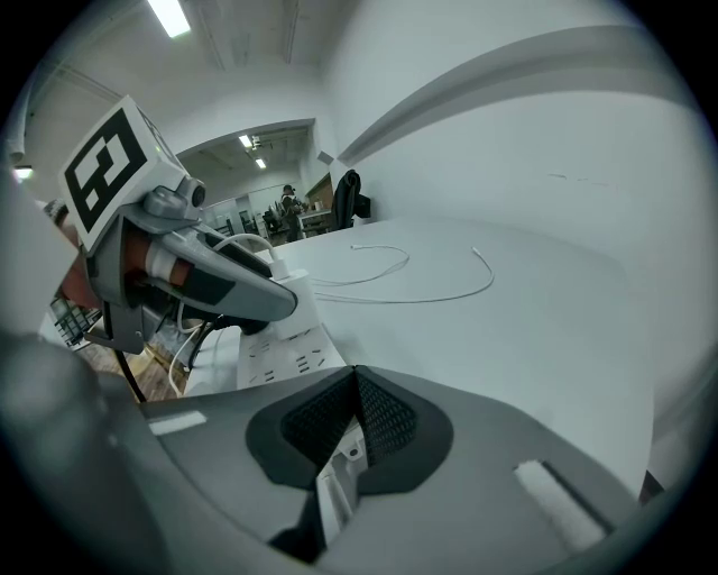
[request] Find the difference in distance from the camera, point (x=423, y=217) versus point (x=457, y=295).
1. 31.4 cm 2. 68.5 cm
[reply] 2
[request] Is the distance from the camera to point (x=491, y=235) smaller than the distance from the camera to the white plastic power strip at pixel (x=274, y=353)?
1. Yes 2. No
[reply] 2
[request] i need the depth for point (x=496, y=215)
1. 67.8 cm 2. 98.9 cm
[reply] 1
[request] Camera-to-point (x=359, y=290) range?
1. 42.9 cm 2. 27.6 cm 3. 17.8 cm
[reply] 2
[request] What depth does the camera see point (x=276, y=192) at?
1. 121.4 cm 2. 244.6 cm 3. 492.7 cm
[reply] 3
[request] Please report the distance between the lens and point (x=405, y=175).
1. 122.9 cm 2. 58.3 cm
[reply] 1
